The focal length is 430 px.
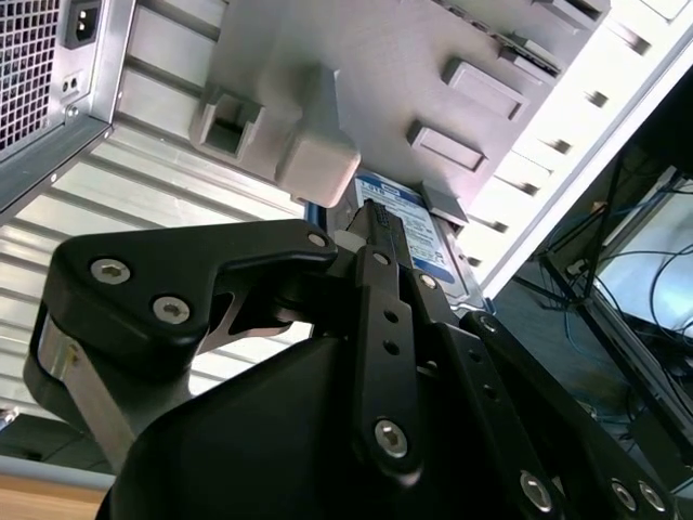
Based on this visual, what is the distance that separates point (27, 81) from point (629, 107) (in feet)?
1.25

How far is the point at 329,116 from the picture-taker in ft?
0.63

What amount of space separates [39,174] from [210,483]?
0.744 ft

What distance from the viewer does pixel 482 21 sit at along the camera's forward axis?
0.27 meters

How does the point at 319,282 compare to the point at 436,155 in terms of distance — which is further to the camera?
the point at 436,155

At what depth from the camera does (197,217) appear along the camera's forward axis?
0.34m

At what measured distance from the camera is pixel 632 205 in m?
1.09

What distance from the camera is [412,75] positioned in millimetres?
285

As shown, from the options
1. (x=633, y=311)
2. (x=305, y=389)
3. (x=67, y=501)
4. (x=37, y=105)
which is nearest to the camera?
(x=305, y=389)

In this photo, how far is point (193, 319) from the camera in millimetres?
73

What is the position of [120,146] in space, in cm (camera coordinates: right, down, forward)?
(-16.3, -8.0, 30.9)

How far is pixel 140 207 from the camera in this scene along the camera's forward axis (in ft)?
1.10

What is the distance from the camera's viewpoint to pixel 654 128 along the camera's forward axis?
1.04 metres

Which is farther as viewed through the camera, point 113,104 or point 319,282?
point 113,104

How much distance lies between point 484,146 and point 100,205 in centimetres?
29.9

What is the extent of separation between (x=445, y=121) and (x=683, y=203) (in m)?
1.22

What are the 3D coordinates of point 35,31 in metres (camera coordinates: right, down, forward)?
(-0.141, -0.102, 0.192)

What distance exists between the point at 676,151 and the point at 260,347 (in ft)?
3.51

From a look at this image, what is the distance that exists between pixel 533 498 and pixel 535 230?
1.127 feet

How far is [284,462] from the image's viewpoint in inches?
2.40

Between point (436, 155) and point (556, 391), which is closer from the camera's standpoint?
point (556, 391)

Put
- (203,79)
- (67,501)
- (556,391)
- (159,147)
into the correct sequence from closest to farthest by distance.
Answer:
(556,391) < (203,79) < (159,147) < (67,501)

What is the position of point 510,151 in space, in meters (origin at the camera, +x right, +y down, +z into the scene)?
(0.128, -0.082, 0.330)
